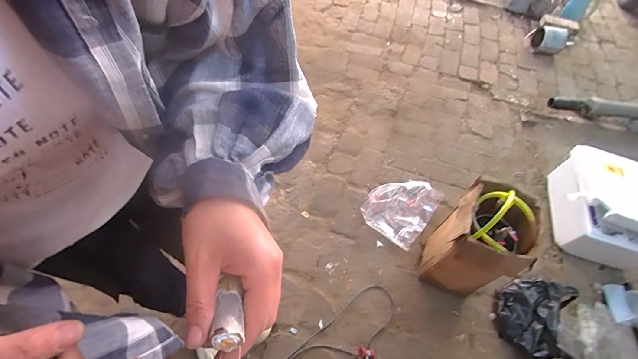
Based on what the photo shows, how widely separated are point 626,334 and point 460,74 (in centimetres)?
146.9

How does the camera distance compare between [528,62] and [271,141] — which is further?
[528,62]

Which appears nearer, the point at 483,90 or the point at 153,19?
the point at 153,19

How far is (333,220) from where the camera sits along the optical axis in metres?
1.361

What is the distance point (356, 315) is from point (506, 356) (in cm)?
51.0

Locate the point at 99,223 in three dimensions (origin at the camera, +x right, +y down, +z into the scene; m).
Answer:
(-0.335, 0.068, 0.478)

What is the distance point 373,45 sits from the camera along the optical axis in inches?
80.69

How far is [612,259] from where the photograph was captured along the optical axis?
119.0 centimetres

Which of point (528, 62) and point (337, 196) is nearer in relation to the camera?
point (337, 196)

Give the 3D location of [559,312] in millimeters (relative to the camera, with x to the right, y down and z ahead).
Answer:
(831, 460, 1082)

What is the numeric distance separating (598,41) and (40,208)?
296.5 cm

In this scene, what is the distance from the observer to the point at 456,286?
3.443 feet

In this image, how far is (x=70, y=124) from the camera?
0.235 meters

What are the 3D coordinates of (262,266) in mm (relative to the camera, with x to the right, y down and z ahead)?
(-41, 63, 224)

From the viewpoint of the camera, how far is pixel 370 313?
114.1 cm

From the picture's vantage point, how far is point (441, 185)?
1.475 meters

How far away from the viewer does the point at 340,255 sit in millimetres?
1267

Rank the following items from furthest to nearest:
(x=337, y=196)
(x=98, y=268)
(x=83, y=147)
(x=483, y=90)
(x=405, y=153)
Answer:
(x=483, y=90), (x=405, y=153), (x=337, y=196), (x=98, y=268), (x=83, y=147)

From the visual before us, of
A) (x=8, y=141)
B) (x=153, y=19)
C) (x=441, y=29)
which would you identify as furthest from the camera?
(x=441, y=29)

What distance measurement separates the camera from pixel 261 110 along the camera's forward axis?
0.976 ft

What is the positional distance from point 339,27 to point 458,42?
804 millimetres

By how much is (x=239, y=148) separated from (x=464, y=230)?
831 millimetres

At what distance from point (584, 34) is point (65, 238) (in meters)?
2.826
